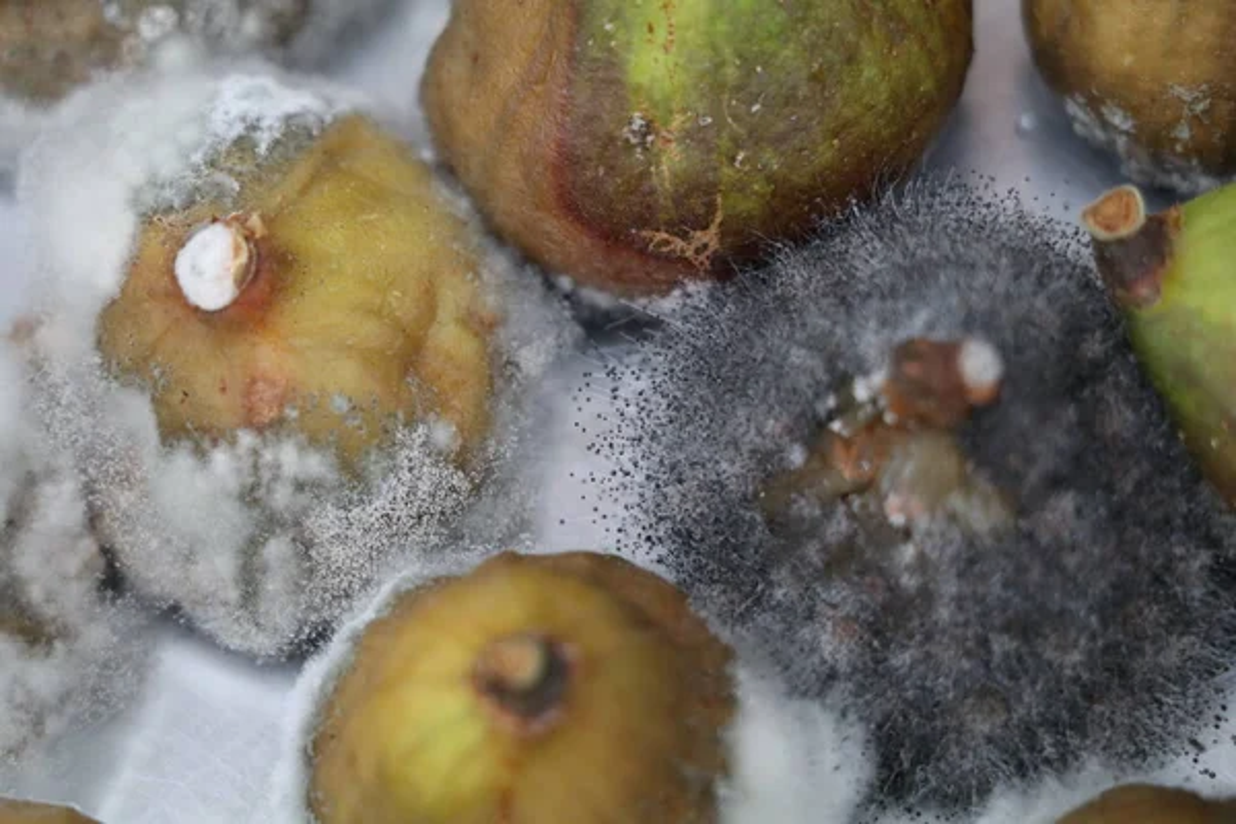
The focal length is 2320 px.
Tell me if the yellow fig at <310, 301> is wider than 80 mm.
no
